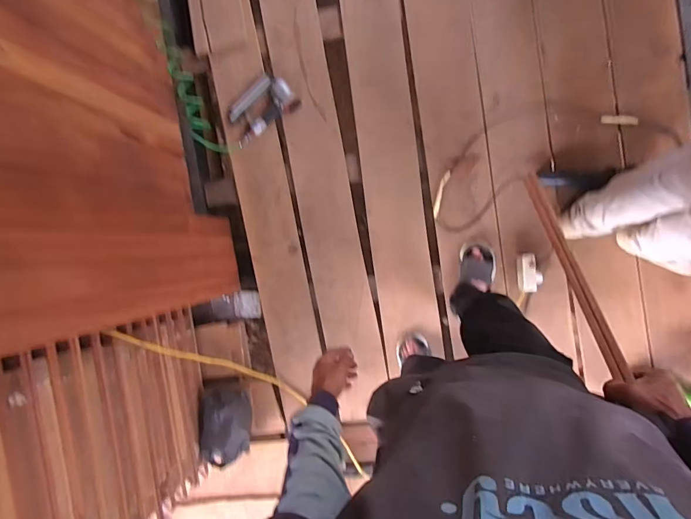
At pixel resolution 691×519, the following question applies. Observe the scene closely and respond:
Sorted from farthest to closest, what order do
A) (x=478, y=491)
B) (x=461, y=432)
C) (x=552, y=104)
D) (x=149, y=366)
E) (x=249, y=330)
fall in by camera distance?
(x=249, y=330) → (x=552, y=104) → (x=149, y=366) → (x=461, y=432) → (x=478, y=491)

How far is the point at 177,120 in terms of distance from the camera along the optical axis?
1277 millimetres

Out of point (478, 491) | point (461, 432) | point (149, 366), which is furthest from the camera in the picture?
point (149, 366)

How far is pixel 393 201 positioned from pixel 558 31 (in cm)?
72.5

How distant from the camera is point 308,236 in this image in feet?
4.34

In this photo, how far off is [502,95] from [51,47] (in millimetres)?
1196

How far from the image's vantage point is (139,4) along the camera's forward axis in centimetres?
116.1

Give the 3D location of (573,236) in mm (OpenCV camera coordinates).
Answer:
(668, -66, 1142)

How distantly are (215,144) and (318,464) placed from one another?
128.5 centimetres

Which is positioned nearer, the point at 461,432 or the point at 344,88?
the point at 461,432

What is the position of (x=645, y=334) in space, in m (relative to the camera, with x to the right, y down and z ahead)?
(0.899, 0.224, 1.172)

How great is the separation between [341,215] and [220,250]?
40.7 cm

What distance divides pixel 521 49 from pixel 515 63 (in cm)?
4.0

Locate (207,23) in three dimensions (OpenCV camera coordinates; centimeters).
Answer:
(-47.5, -81.3, 134.5)

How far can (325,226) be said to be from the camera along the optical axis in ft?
4.32

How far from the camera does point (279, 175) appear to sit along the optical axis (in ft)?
4.39

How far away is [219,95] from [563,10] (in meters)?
1.13

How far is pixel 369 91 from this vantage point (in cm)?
128.0

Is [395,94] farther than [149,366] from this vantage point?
Yes

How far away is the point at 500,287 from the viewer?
121.7 centimetres

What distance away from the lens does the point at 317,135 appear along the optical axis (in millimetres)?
1313

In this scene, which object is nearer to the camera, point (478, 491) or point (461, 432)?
point (478, 491)

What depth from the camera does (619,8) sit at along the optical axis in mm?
1148
